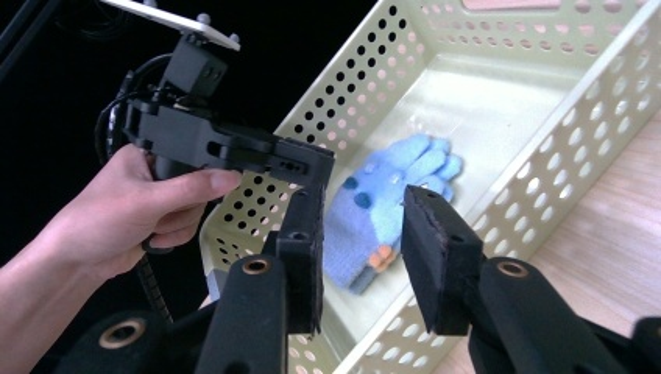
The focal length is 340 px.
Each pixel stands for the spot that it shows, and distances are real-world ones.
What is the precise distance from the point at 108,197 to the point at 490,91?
0.959ft

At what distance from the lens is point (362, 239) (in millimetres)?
247

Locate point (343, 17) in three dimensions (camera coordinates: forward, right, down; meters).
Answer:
(0.863, 0.035, -0.432)

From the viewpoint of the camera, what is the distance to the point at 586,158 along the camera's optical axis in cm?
17.1

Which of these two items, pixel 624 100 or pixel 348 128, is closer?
pixel 624 100

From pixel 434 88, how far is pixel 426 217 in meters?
0.265

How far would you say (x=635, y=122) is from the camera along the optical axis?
180 mm

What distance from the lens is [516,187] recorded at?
15.0 centimetres

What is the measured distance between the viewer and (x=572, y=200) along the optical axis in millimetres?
185

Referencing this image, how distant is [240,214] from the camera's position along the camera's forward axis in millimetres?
315

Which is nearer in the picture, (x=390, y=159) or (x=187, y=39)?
(x=187, y=39)

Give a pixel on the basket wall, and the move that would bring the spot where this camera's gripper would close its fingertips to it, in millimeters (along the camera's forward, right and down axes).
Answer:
[546,156], offset (39, 88, -20)

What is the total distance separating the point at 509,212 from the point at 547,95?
0.129 metres

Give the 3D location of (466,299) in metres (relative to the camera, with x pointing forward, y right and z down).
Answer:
(0.072, 0.029, 0.024)

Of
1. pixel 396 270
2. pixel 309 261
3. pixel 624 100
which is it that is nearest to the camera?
pixel 309 261

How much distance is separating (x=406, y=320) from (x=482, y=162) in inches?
5.56

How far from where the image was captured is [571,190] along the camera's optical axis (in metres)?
0.180

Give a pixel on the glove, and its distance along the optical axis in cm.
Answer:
(382, 206), 25.4 cm

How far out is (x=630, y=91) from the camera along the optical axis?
16.2 cm
